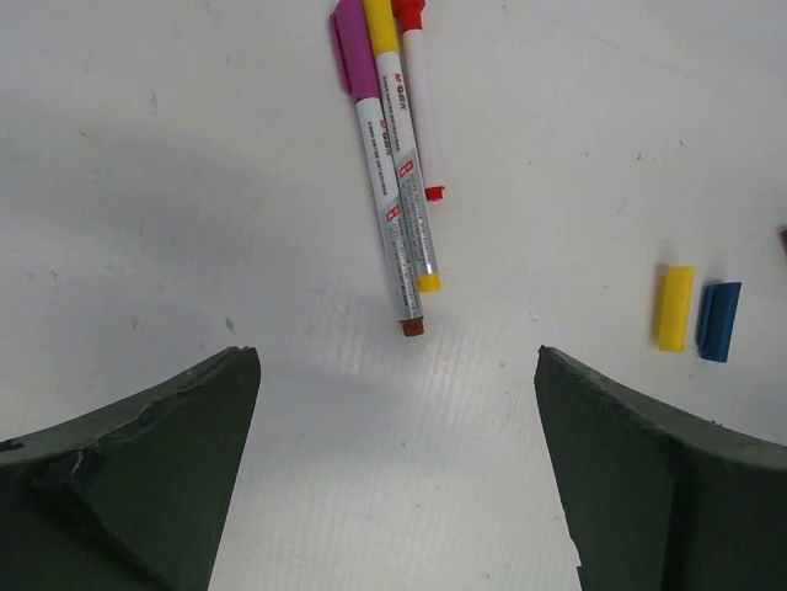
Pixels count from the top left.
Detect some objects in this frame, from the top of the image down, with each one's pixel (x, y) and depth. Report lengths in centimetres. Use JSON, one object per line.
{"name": "yellow marker", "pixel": [380, 21], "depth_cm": 19.5}
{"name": "yellow block", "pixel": [381, 24], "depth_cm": 19.5}
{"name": "purple marker", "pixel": [352, 46], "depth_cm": 19.4}
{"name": "red marker", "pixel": [423, 128], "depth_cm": 20.3}
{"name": "yellow marker", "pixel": [676, 286], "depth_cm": 23.0}
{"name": "blue block", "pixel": [719, 302], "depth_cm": 24.0}

